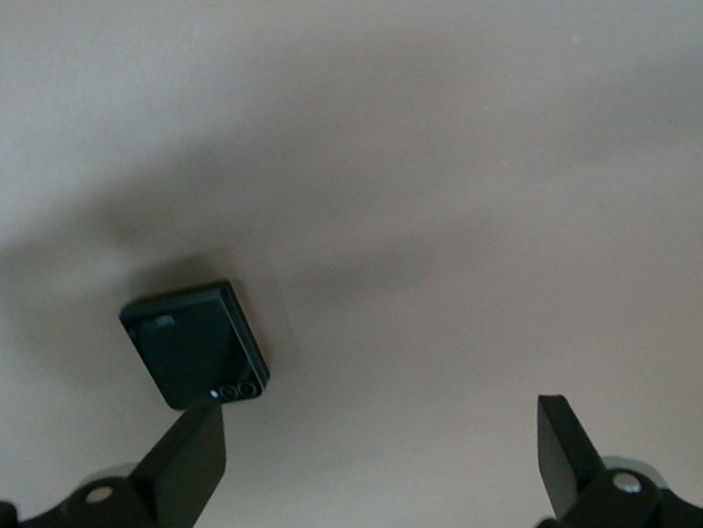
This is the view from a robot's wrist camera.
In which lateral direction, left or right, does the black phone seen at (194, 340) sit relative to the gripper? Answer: Left.
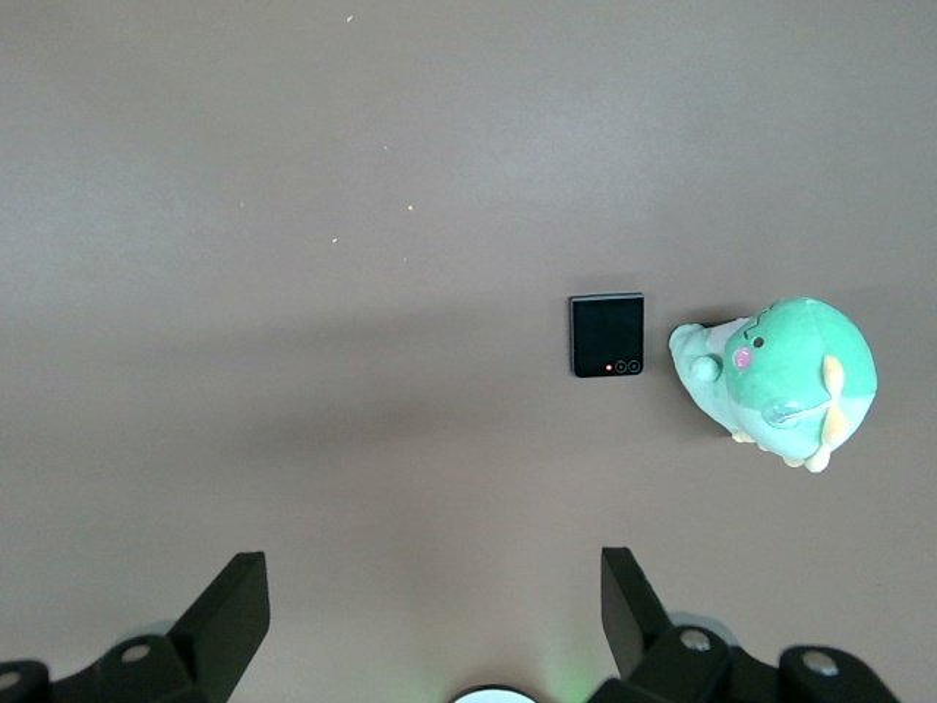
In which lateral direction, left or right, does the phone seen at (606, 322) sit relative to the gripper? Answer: Right.
